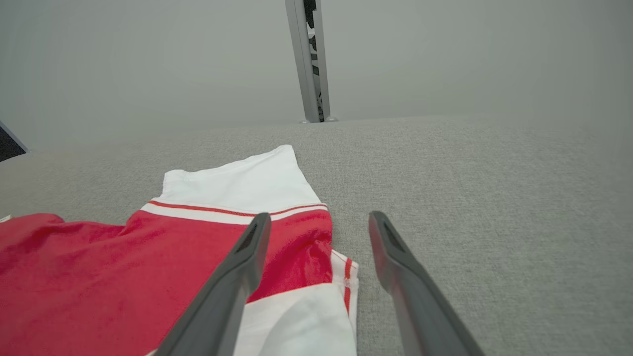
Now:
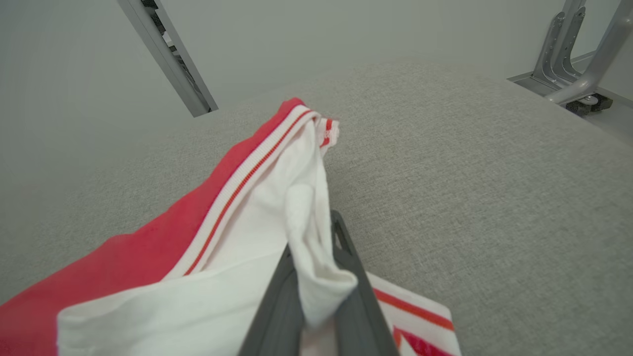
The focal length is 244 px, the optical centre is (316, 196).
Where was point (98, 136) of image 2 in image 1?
[219, 110]
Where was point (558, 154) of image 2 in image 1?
out of view
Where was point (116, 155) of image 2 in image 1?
[259, 140]
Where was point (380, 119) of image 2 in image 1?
[567, 191]
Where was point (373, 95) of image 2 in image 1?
[551, 158]
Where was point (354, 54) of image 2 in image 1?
[486, 98]
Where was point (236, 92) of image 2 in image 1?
[352, 104]
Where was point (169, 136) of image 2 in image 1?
[312, 136]
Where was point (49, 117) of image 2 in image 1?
[186, 82]
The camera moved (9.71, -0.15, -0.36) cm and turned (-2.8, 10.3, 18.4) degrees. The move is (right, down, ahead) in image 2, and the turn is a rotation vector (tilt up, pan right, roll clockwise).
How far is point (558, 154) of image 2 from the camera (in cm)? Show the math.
In image 1: out of view, so can't triangulate
Depth: about 16.8 cm
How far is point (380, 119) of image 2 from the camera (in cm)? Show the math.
In image 1: (567, 191)
Lens distortion: too large to triangulate
Depth: about 22.9 cm
